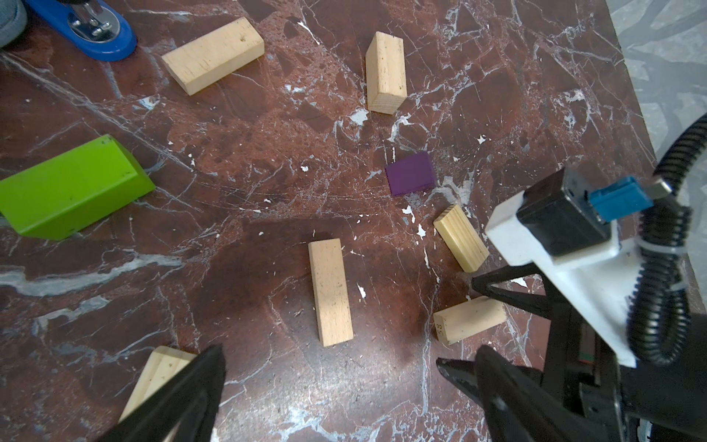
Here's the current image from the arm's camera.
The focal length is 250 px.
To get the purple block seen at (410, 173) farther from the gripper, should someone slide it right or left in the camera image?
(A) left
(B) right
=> (B) right
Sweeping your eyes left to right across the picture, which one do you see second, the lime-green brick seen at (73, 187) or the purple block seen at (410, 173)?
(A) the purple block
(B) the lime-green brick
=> (A) the purple block
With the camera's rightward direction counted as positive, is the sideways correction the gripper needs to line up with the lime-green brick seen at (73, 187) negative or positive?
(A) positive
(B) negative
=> (B) negative
